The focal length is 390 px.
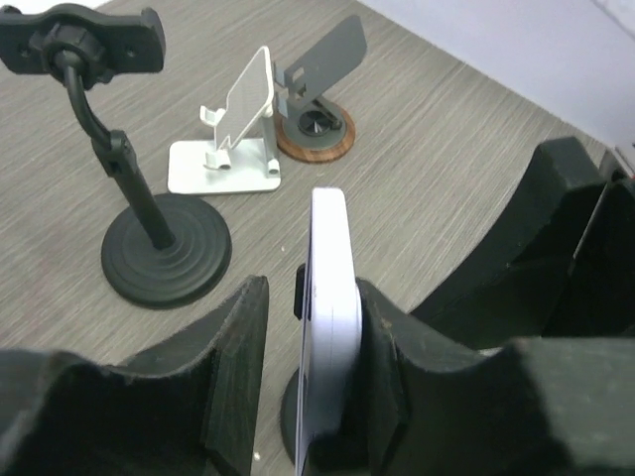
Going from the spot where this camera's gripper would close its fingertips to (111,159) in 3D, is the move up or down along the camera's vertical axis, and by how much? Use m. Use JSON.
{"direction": "up", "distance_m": 0.065}

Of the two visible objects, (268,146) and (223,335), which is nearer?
(223,335)

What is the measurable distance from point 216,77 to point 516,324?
0.43 m

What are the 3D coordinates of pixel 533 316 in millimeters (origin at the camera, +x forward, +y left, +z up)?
(150, -83, -30)

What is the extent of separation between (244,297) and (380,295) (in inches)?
1.66

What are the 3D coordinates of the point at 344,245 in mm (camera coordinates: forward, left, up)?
(124, -8, -2)

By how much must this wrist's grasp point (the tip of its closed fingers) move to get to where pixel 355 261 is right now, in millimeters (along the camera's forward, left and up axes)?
(219, -38, -2)

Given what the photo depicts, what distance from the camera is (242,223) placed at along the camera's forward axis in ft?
1.23

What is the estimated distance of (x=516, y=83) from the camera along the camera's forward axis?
520 mm

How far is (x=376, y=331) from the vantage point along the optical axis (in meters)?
0.09

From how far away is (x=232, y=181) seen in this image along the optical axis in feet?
1.27

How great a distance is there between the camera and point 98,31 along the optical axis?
7.26 inches

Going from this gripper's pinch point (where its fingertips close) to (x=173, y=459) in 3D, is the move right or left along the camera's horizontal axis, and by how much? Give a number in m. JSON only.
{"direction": "left", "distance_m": 0.018}

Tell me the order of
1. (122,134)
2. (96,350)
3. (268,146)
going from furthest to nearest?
(268,146)
(96,350)
(122,134)

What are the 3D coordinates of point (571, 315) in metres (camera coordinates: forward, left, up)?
(0.132, -0.087, -0.026)

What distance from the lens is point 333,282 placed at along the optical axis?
0.11m

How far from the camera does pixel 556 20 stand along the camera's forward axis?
1.524 feet

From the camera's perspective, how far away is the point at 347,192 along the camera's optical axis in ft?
1.32

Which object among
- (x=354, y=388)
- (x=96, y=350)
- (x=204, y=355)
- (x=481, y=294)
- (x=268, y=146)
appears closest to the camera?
(x=204, y=355)

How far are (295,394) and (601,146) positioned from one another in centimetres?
46.7

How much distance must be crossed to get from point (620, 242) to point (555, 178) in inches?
0.90

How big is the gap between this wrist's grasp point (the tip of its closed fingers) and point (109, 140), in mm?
152

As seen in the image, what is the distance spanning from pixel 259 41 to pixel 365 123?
185mm

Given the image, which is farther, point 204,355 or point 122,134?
point 122,134

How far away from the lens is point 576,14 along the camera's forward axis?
17.66 inches

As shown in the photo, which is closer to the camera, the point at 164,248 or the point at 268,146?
the point at 164,248

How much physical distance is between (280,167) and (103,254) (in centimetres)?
18.6
